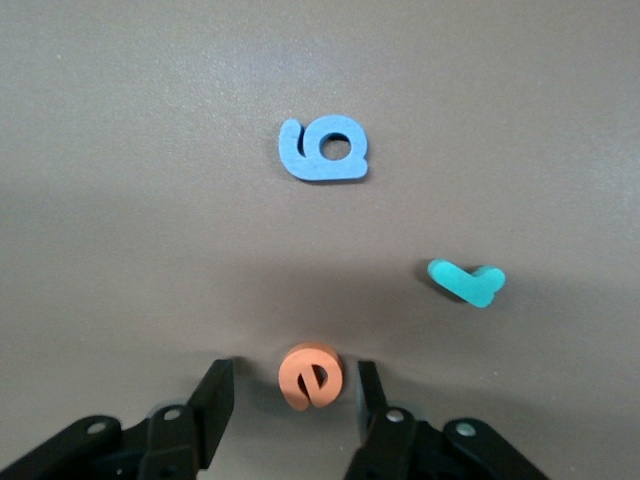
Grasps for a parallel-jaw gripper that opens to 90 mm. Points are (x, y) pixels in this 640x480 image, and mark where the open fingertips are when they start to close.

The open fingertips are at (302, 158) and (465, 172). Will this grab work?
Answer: No

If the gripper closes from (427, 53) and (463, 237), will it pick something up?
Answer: No

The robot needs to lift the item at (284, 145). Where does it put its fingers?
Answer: [[322, 90], [326, 207]]

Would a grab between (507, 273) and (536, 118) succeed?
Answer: No

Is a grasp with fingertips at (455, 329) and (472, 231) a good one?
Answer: Yes

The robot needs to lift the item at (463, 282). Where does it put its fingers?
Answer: [[452, 325], [469, 235]]

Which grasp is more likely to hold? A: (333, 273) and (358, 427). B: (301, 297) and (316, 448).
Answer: B

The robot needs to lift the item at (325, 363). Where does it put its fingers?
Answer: [[255, 365], [369, 384]]

